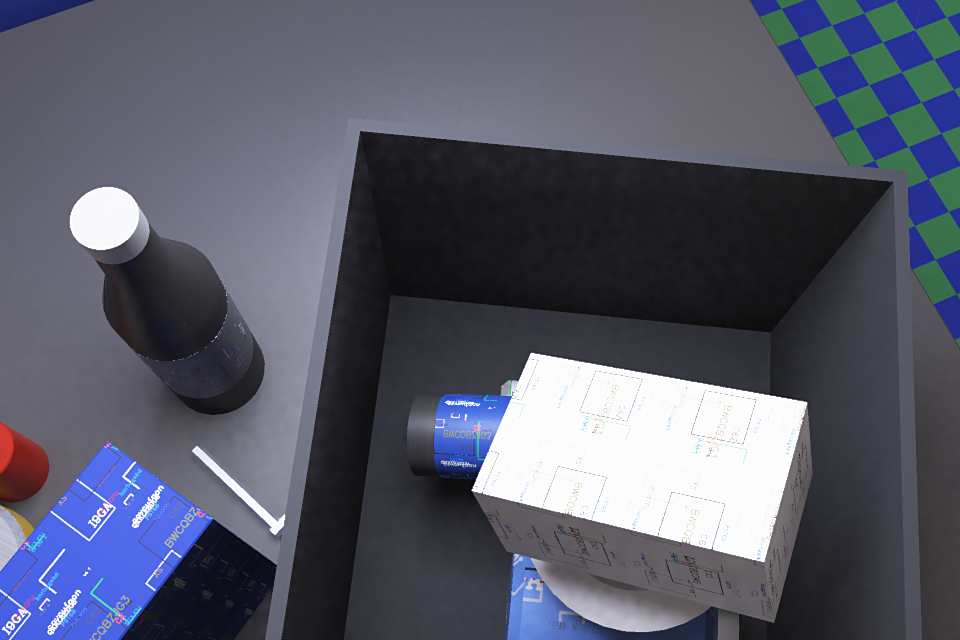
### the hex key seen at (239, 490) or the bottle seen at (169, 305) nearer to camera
the bottle

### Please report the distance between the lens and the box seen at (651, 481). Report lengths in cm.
approximately 45.1 centimetres

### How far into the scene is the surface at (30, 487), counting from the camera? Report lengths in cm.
approximately 65.9 centimetres

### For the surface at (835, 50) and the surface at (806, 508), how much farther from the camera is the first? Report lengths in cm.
approximately 103.0 centimetres

